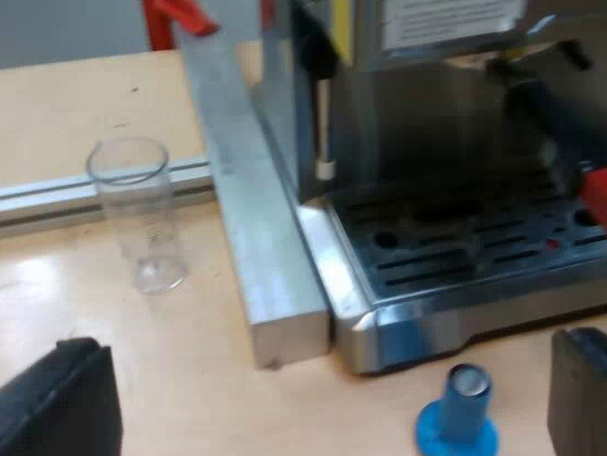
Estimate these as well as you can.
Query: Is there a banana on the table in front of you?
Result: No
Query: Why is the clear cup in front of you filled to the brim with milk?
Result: The clear cup isn't full of milk; it looks empty.
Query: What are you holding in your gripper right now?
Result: Nothing
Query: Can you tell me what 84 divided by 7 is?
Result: 12
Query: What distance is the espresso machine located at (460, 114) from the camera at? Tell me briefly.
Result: The depth is 0.486 m.
